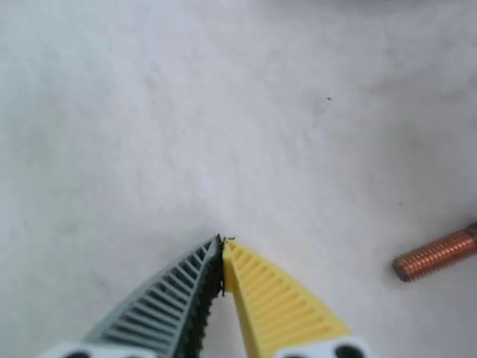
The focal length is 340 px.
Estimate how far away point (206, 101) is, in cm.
15.9
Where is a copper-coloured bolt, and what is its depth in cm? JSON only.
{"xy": [436, 255], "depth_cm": 13.1}
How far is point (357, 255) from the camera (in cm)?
14.0
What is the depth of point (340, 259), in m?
0.140
